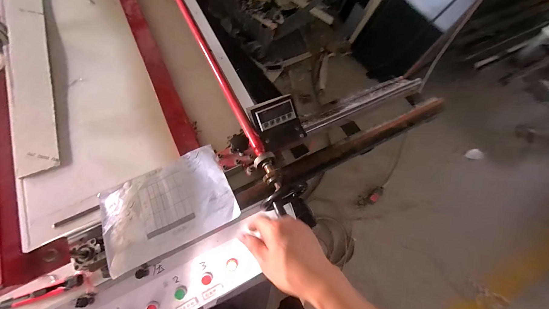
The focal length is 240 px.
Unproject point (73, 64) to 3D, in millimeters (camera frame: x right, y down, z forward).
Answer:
(-664, -298, 784)

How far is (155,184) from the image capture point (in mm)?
591

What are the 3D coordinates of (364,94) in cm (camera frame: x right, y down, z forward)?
(28.9, -19.2, 76.3)

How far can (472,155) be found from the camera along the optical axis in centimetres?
177.1

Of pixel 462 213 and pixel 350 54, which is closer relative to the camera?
pixel 462 213

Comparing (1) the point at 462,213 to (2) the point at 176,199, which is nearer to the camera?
(2) the point at 176,199

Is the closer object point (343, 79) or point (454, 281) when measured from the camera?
point (454, 281)

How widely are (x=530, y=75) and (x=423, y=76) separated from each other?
34.01 inches

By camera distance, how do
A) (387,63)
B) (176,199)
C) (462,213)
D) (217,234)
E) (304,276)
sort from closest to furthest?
(304,276)
(176,199)
(217,234)
(462,213)
(387,63)

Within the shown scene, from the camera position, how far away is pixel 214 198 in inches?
22.30

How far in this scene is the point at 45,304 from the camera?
522 mm

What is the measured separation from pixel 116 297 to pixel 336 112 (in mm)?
764

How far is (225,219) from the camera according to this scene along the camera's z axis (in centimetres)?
55.2

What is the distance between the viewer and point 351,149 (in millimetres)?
643

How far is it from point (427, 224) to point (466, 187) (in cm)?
50.8

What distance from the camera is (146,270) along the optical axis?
594mm

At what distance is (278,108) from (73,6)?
931mm

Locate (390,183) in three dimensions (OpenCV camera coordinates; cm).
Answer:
(77.7, 19.3, 158.4)

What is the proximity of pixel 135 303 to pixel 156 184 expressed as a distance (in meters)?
0.295

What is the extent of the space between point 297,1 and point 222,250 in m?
1.799

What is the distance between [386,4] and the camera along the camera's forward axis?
5.891ft

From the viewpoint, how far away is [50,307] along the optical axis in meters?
0.527

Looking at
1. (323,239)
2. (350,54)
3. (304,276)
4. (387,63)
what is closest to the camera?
(304,276)
